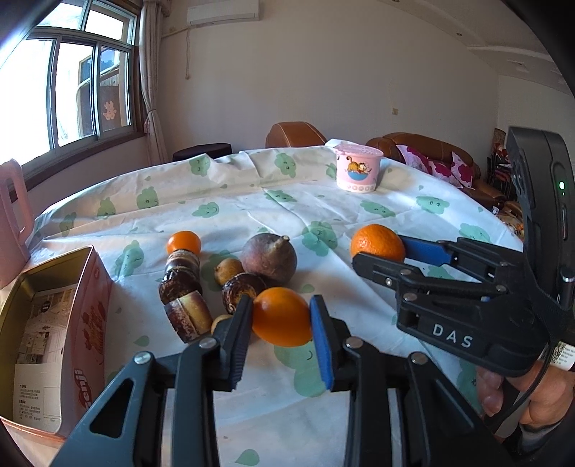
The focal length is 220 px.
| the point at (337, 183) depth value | 0.44 m |
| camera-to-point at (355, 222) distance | 0.30 m |
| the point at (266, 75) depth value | 1.85 m |
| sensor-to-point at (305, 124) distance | 1.37 m |
